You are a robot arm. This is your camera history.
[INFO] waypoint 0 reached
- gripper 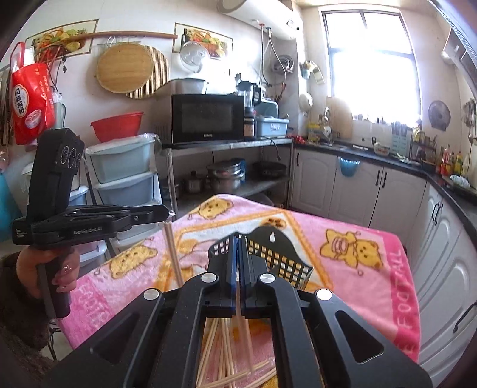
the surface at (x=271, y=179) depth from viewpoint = 5.1 feet
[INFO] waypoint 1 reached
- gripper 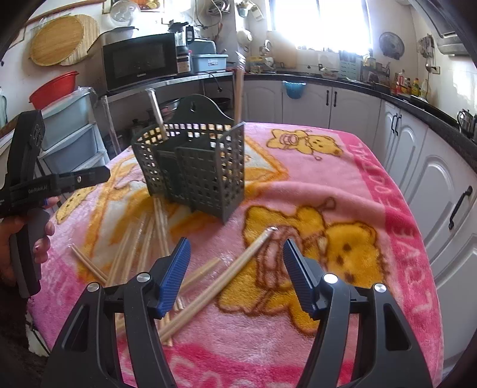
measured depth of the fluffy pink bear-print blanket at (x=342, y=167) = 1.2 feet
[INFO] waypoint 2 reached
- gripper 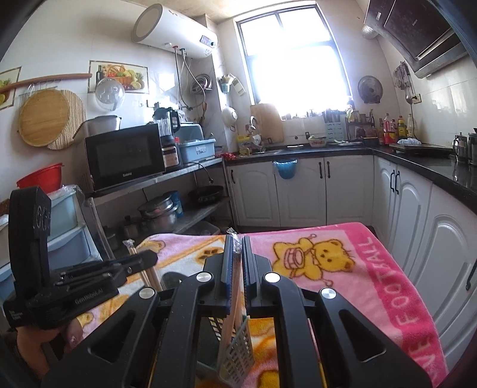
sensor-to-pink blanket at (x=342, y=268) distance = 1.1 feet
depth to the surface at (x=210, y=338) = 0.6 feet
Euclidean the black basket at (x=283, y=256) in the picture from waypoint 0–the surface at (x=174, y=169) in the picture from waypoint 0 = 3.7 feet
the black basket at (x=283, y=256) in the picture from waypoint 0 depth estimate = 1.0 feet
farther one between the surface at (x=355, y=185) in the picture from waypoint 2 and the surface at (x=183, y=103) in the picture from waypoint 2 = the surface at (x=183, y=103) in the picture from waypoint 2
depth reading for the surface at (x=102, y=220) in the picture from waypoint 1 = 0.9 feet
